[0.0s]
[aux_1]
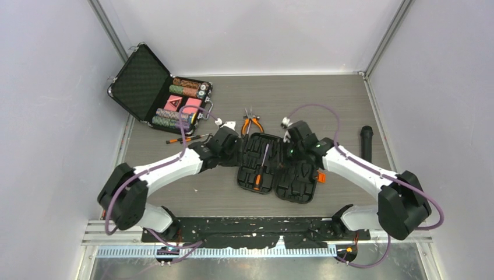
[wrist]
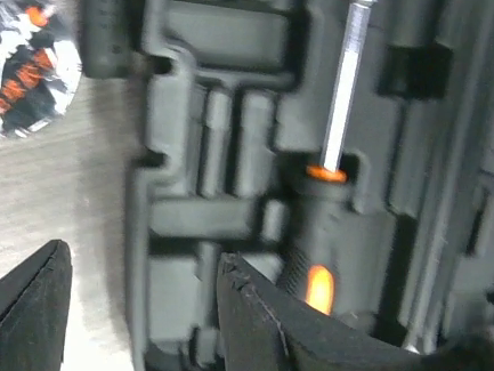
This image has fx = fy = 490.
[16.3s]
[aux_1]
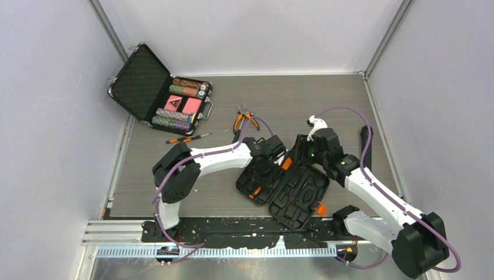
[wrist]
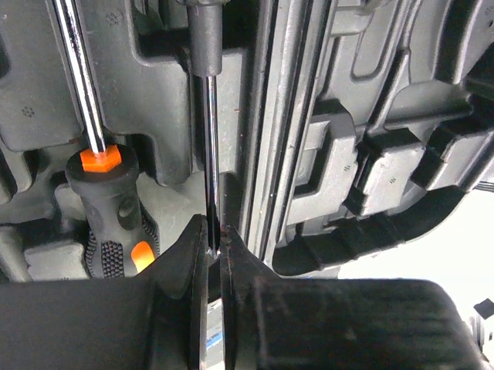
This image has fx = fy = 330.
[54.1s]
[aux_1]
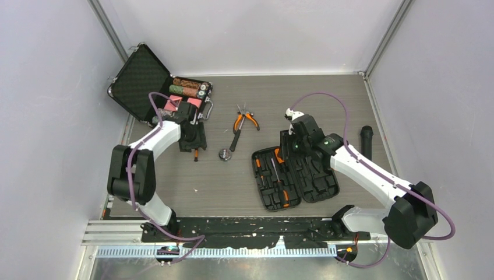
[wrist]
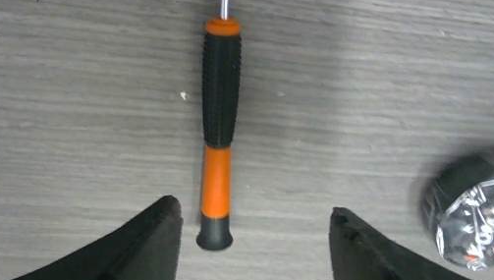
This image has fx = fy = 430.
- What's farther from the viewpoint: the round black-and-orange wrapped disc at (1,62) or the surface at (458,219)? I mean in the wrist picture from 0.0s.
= surface at (458,219)
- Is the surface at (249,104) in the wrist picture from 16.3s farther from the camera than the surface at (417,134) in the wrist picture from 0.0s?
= no
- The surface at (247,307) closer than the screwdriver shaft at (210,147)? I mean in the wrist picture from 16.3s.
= yes
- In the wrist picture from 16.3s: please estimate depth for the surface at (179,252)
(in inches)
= 4
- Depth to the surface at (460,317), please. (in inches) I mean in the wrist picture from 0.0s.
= 11
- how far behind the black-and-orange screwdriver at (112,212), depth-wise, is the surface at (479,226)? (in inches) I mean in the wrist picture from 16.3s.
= 10
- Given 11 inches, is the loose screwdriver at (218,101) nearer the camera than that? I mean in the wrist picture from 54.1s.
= yes
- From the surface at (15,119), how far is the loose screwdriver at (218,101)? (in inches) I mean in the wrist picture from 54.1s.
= 3
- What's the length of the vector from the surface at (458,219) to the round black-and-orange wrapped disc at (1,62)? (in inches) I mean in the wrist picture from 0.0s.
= 8
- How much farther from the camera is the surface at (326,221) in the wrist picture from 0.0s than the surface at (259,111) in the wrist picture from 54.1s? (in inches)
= 2
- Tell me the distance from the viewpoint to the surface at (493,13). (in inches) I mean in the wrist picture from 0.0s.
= 9
